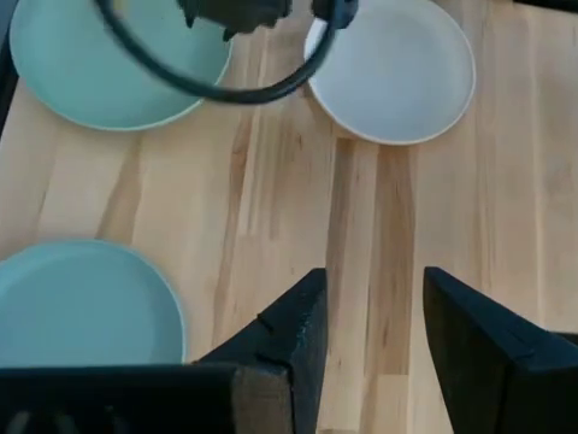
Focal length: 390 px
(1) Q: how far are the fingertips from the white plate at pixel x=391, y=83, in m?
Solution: 0.362
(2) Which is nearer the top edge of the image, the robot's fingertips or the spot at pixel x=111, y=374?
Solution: the robot's fingertips
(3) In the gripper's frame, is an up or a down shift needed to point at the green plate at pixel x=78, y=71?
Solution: up
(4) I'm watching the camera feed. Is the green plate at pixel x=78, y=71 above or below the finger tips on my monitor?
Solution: above
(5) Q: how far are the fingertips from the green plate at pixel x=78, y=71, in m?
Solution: 0.421
